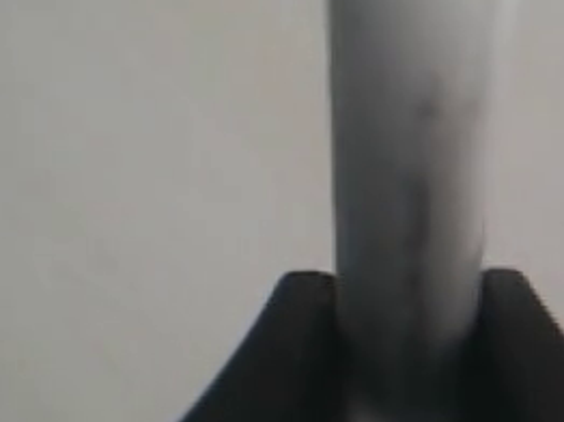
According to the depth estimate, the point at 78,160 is 330 millimetres from the camera.
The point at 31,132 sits 332 millimetres from the camera.
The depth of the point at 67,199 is 335 millimetres.
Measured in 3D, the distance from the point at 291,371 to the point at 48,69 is 245 millimetres.
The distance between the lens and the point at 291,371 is 96 millimetres.
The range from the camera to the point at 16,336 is 356 millimetres.
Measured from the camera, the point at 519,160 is 289 millimetres away.
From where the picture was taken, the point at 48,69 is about 324 millimetres away.
